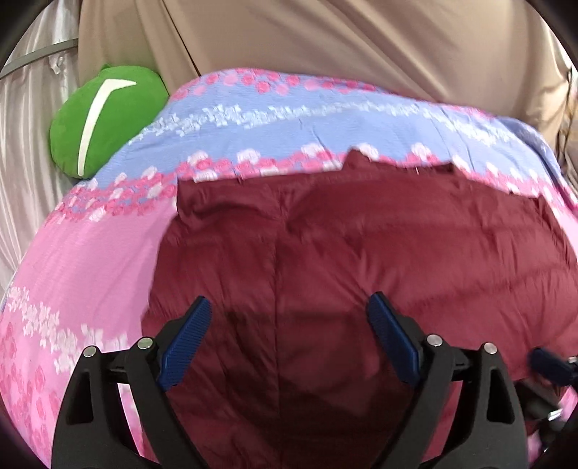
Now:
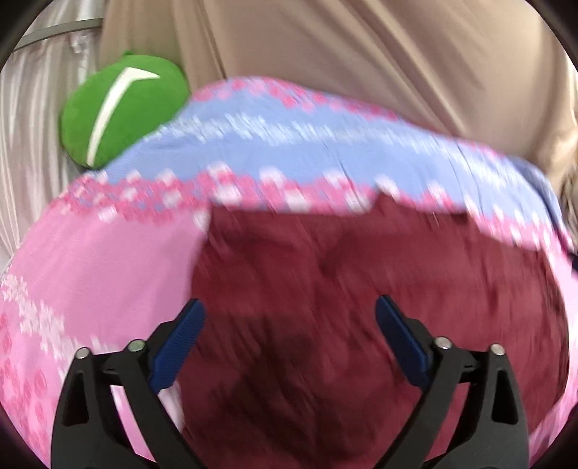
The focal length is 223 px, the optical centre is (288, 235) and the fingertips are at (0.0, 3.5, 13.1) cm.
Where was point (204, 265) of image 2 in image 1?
[173, 237]
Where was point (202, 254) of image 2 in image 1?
[172, 228]
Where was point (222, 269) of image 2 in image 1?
[189, 238]
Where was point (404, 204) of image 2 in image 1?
[382, 162]
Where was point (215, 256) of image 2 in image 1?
[182, 227]
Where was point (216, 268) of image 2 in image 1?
[184, 238]
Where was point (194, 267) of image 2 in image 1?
[163, 239]
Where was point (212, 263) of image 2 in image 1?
[181, 235]
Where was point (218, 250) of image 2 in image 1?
[185, 221]
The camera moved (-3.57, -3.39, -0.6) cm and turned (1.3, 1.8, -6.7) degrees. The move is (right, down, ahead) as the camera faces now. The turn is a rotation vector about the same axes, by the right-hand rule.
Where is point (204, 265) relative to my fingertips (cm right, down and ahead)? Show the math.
In image 1: (173, 237)
Lens distortion: too large to triangulate
Estimated depth: about 18.2 cm
Right of the camera: about -7.3 cm
Down from the camera: about 2.5 cm
Offset = (right, down, depth) - fingertips = (-7.3, 2.5, 18.2) - (0.0, 3.5, 13.1) = (-7.3, -1.0, 5.1) cm
Between the fingers? no
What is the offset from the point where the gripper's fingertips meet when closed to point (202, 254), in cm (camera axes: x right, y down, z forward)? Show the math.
In image 1: (172, 228)
Lens distortion: too large to triangulate
Estimated depth: about 19.0 cm
Right of the camera: about -7.7 cm
Down from the camera: about 1.7 cm
Offset = (right, down, depth) - fingertips = (-7.7, 1.7, 19.0) - (0.0, 3.5, 13.1) = (-7.7, -1.8, 5.9) cm
Between the fingers? no
